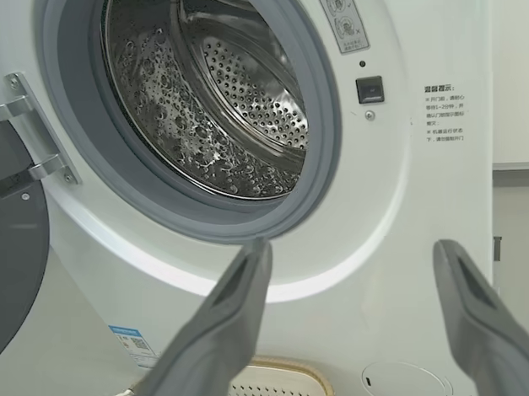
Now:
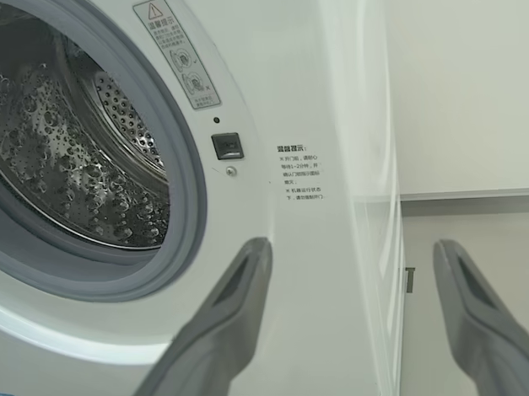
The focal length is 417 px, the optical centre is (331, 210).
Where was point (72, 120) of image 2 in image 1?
[182, 84]
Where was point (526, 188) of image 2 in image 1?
out of view
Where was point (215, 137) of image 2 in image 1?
[359, 81]
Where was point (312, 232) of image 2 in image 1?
[447, 174]
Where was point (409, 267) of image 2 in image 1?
[496, 236]
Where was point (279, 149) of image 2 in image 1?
[426, 89]
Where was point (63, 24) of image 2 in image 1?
out of view
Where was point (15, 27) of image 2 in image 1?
out of view
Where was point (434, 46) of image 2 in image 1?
out of view
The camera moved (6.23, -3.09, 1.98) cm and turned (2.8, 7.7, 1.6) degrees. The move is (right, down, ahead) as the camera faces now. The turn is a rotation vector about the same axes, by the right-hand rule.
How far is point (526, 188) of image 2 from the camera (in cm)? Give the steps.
Match in image 1: out of view, so can't triangulate
Depth by eye ~ 94.9 cm
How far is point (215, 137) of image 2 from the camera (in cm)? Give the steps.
Match in image 1: (359, 81)
Lens distortion: small
Without the rotation = (359, 81) rotated by (-2.8, -7.7, -1.6) degrees = (300, 103)
Shift in x = 300 - 215 = 85 px
Pixels from centre = 300 - 331 = -31 px
Depth = (focal length * move right - pixels from centre * move ahead) / shift = (417 * 6.23 - (-31) * 1.98) / 85 = (2597.91 - (-61.38)) / 85 = 2659.29 / 85 = 31.3 cm
